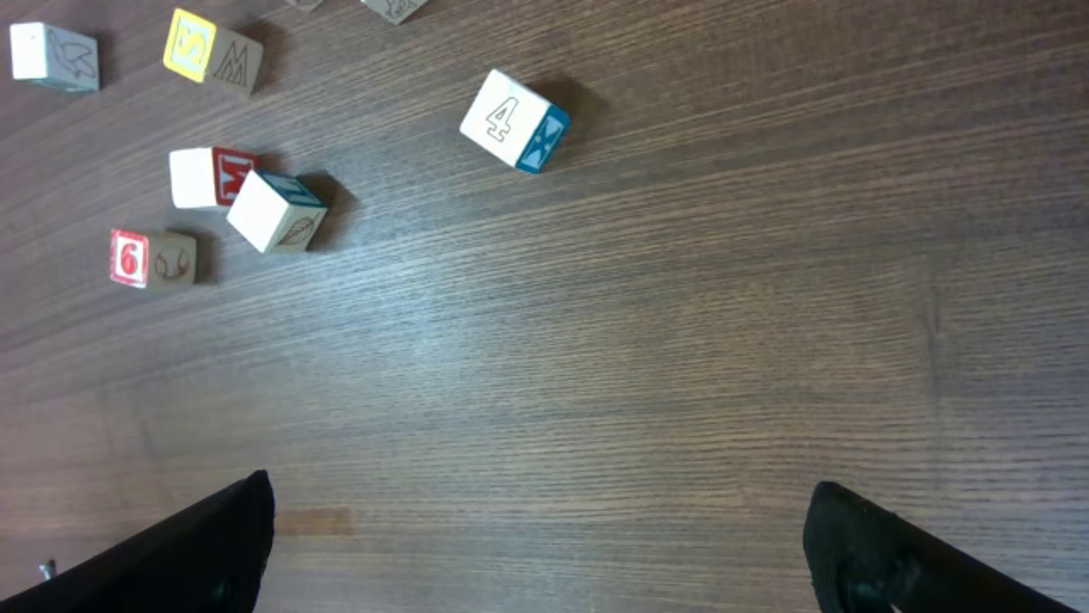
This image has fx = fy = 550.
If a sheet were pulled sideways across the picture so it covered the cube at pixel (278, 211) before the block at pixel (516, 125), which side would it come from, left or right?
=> left
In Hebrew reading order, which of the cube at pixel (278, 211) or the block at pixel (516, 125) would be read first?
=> the block
